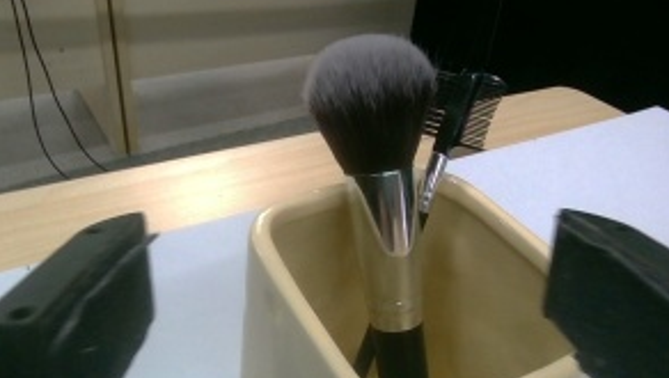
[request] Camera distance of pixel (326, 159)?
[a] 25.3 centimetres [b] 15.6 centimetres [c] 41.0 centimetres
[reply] c
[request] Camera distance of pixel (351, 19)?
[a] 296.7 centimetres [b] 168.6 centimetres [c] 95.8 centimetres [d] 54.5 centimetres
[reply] b
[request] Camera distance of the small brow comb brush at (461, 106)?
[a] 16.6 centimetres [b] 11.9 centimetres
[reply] a
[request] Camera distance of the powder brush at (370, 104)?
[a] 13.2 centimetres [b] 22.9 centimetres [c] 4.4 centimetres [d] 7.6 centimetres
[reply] a
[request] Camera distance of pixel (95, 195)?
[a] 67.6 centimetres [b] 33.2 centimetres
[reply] b
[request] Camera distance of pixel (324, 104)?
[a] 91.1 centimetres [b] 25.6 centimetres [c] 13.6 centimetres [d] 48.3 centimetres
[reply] c
